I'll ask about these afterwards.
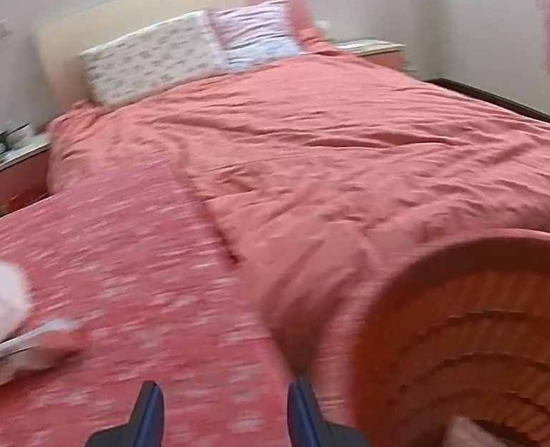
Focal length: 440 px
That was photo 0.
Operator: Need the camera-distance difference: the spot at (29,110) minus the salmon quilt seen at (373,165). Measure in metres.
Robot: 1.12
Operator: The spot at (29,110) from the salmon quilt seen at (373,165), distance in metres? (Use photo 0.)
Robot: 2.00
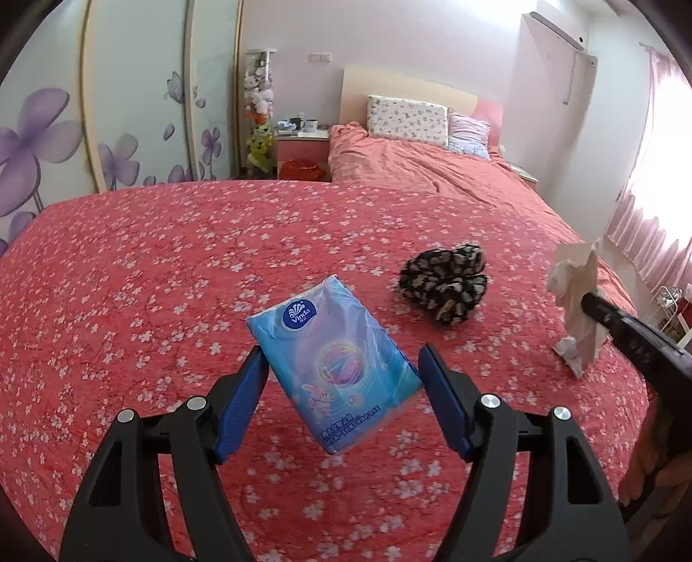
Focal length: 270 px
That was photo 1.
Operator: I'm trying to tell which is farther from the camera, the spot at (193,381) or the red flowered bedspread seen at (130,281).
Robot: red flowered bedspread seen at (130,281)
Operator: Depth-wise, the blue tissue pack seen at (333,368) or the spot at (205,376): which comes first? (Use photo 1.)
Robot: blue tissue pack seen at (333,368)
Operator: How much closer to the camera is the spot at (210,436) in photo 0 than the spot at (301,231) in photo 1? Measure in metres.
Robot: 0.09
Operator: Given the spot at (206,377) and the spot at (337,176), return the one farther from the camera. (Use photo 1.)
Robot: spot at (337,176)
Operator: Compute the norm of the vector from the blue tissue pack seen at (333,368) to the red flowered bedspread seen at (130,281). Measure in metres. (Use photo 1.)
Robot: 0.24
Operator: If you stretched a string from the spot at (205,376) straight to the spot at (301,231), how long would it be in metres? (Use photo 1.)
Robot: 0.19
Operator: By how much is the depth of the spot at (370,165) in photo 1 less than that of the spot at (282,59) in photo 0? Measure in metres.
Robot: 0.91
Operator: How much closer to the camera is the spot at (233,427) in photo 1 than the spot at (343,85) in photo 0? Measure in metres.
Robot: 1.60
